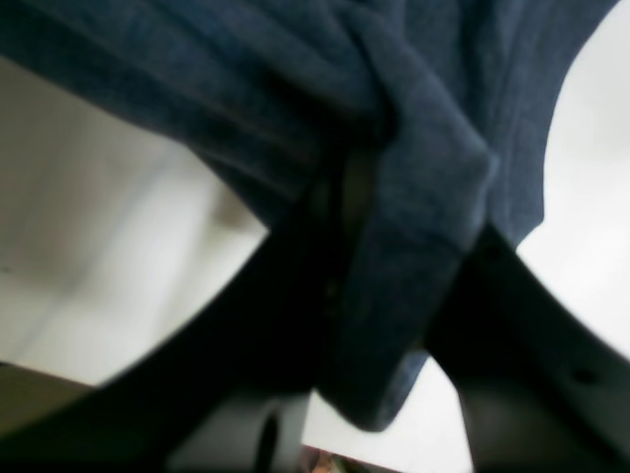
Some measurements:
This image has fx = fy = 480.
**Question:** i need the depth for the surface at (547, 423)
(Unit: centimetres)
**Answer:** 5.6 centimetres.

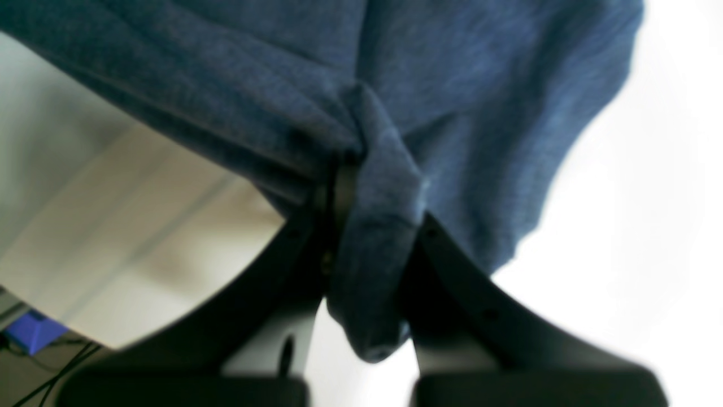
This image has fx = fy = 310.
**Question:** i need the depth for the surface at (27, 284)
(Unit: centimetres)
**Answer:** 13.3 centimetres.

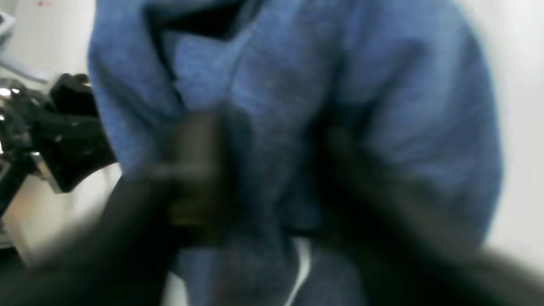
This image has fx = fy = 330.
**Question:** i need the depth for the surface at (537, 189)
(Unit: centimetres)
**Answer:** 13.7 centimetres.

